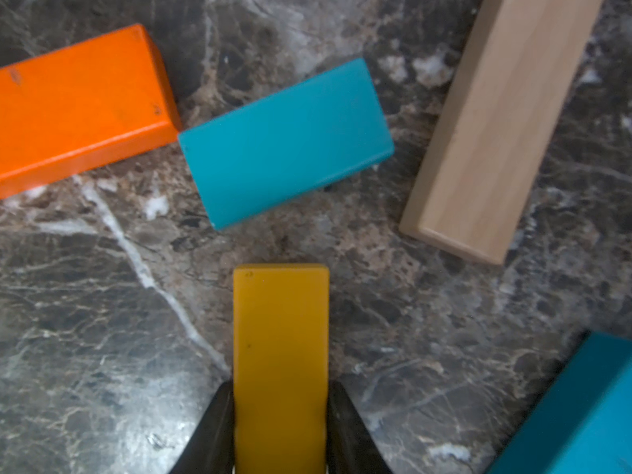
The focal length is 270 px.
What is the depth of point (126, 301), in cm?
9.6
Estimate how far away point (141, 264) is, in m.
0.10
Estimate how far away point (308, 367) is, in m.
0.08
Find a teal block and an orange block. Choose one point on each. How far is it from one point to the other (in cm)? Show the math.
Teal block: pixel (276, 149), depth: about 8.2 cm
Orange block: pixel (79, 107), depth: about 8.1 cm
Offset in the image plane: about 6.1 cm
Depth offset = 8.2 - 8.1 = 0.1 cm
Straight-line distance = sqrt(offset in the image plane^2 + depth offset^2) = sqrt(6.1^2 + 0.1^2) = 6.1 cm
